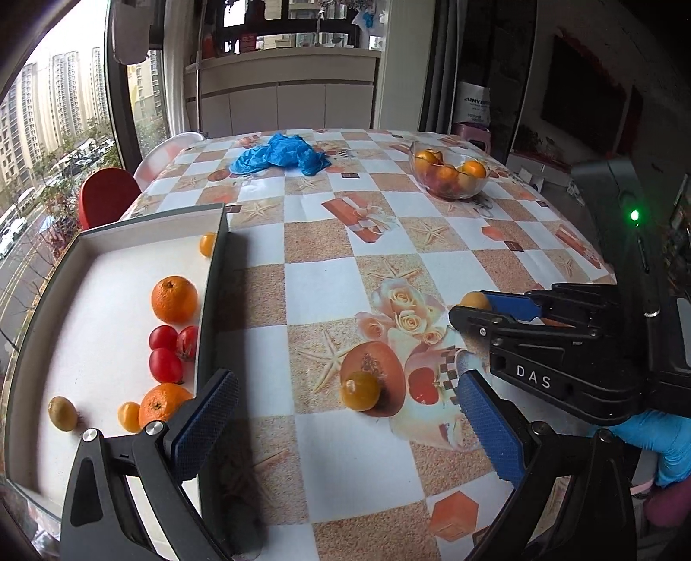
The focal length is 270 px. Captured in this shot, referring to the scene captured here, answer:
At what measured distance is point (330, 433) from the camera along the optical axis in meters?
0.14

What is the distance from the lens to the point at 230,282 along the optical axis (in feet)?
0.70

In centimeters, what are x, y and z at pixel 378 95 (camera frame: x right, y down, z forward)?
(18.0, -118.0, 124.5)

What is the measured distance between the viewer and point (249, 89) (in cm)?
111.6

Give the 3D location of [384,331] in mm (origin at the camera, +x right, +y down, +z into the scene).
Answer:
(26, 26, 188)

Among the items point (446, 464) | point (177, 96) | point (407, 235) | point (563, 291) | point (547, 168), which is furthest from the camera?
point (547, 168)

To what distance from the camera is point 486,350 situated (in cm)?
18.0

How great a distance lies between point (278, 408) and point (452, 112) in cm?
179.4

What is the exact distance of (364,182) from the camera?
1.154ft

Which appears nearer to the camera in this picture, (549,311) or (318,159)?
(549,311)

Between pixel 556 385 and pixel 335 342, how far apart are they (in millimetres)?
137

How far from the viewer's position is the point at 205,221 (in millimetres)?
243

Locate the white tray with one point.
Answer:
[214,275]

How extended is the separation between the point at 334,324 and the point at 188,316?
0.11 metres

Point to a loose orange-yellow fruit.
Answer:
(361, 391)

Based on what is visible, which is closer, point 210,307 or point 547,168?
point 210,307

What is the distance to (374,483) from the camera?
11.8cm

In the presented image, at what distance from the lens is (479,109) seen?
4.231ft

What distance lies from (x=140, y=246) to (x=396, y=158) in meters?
0.43
